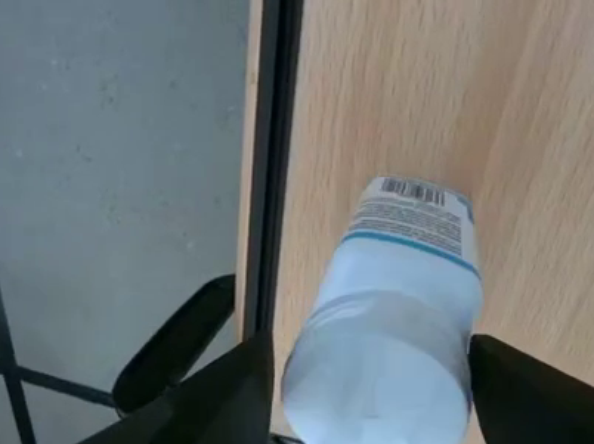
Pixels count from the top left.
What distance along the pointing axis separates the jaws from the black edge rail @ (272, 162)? Roughly 7.7 cm.
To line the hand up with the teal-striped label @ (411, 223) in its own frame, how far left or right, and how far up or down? Right by 0.9 cm, up by 2.5 cm.
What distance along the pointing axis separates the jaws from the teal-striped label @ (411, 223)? Roughly 2.0 cm.
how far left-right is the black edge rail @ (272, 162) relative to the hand Left by 3.3 cm.
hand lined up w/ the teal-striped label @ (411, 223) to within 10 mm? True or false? False.
